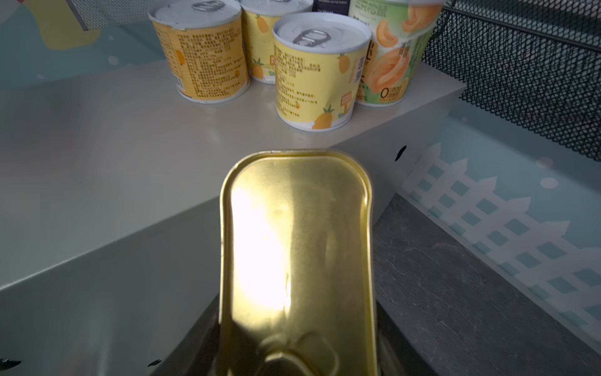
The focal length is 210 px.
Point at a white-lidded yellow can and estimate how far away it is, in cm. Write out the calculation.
Pixel: (199, 28)
Endpoints: (164, 53), (242, 45)
Size in pixels = sqrt((242 - 164)^2 + (53 - 45)^2) = 78 px
True size: about 6.5 cm
Distance = focal length * true size / size in pixels = 210 * 6.5 / 78 = 17.5 cm
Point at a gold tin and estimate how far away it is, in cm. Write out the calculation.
Pixel: (297, 311)
Endpoints: (221, 263), (370, 263)
Size in pixels = 370 - 221 = 149 px
True size: about 5.4 cm
Distance = focal length * true size / size in pixels = 210 * 5.4 / 149 = 7.6 cm
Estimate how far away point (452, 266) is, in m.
0.475
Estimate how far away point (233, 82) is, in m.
0.201
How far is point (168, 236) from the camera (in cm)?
14.0
